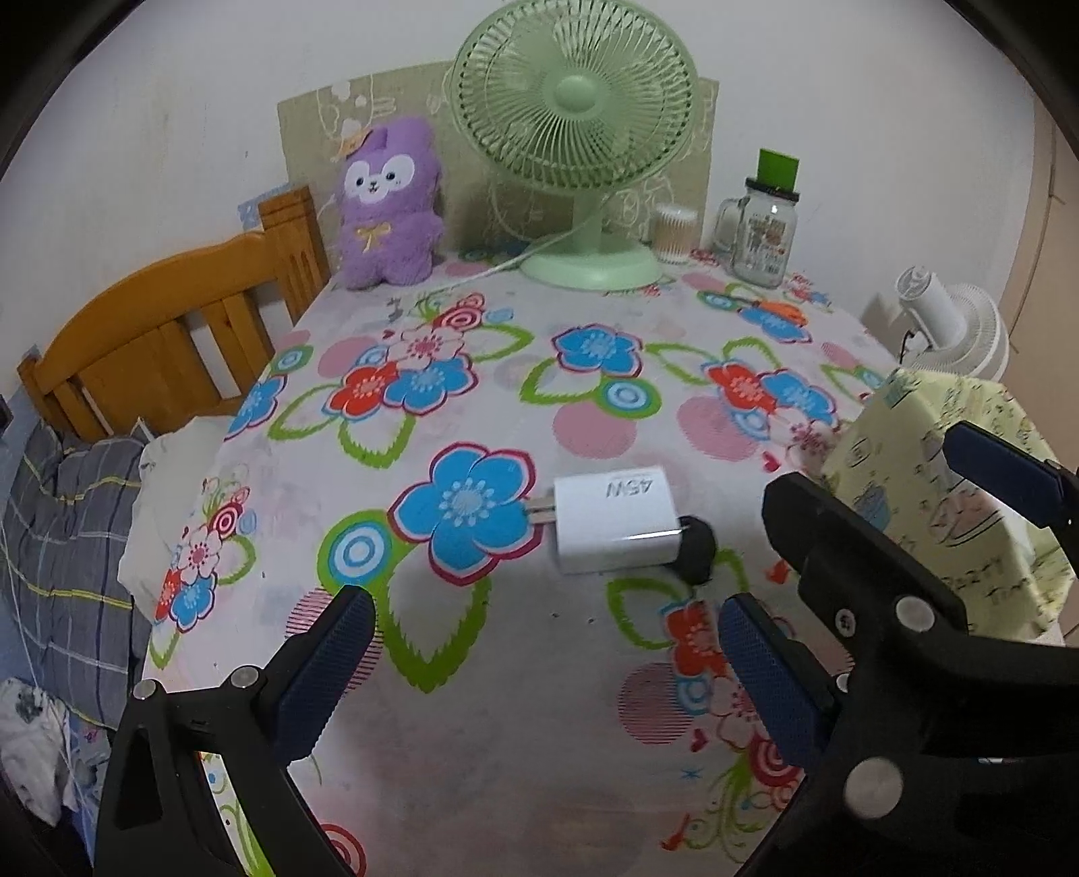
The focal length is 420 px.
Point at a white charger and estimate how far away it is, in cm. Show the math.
Pixel: (612, 519)
Endpoints: (555, 527), (677, 513)
Span in the image = √((677 − 555)² + (527 − 513)²) = 123 px
Physical span ≈ 5.6 cm
Distance = focal length × physical span / span in the image = 420 × 5.6 / 123 = 19.1 cm
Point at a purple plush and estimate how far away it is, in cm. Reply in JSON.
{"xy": [391, 227], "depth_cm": 38.3}
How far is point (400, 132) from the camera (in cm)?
34.9
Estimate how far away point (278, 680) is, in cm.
6.5
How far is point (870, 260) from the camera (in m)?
0.54
